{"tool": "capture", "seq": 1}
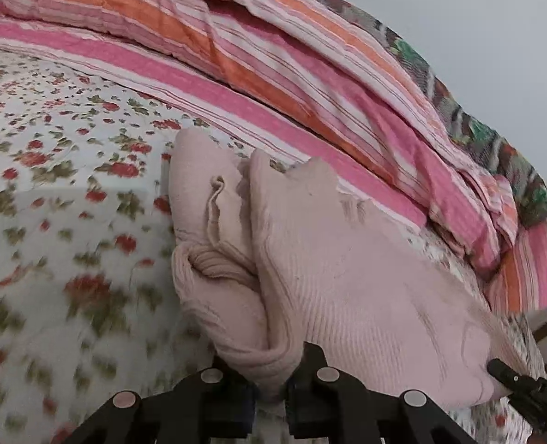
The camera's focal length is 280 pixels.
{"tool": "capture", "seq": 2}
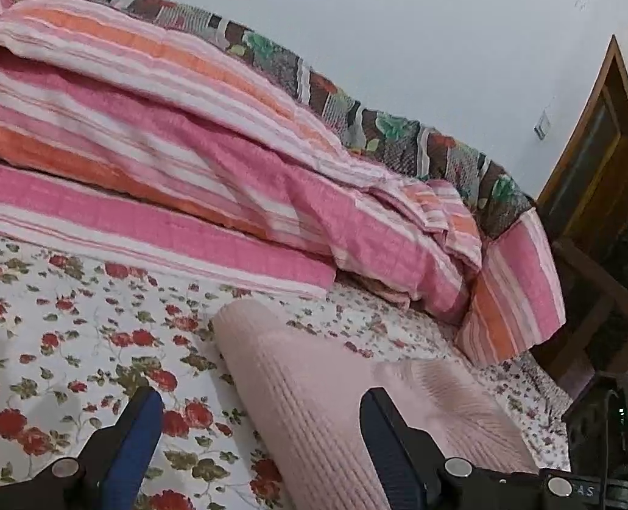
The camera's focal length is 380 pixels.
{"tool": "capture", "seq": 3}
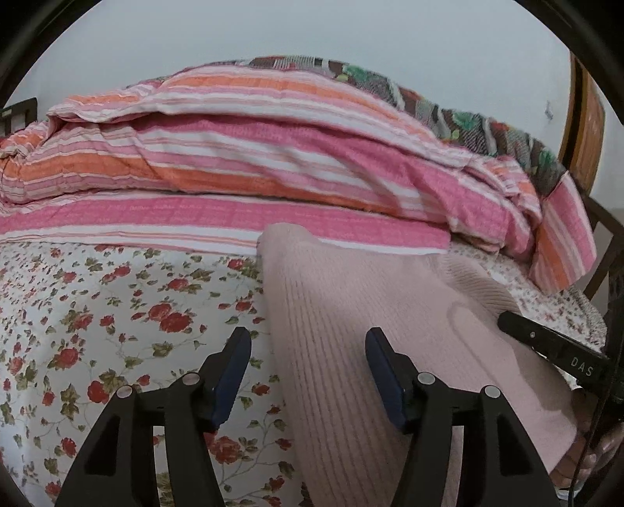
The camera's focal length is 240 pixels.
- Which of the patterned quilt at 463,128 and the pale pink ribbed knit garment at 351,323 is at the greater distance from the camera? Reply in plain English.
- The more distant is the patterned quilt.
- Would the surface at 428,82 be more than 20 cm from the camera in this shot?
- yes
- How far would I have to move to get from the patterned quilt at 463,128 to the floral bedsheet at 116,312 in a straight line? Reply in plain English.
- That's roughly 69.0 cm.
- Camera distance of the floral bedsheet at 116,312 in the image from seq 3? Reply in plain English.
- The floral bedsheet at 116,312 in the image from seq 3 sits about 15.4 cm away.
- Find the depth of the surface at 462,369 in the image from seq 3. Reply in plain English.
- About 12.0 cm from the camera.
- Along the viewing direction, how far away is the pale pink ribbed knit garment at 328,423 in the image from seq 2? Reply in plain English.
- 19.2 cm, roughly.
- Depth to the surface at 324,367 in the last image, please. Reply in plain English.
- Approximately 11.9 cm.
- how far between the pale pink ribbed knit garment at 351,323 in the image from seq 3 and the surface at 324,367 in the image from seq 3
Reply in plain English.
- Around 3.6 cm, point to point.
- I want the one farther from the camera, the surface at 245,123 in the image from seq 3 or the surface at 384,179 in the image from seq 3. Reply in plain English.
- The surface at 384,179 in the image from seq 3 is deeper.
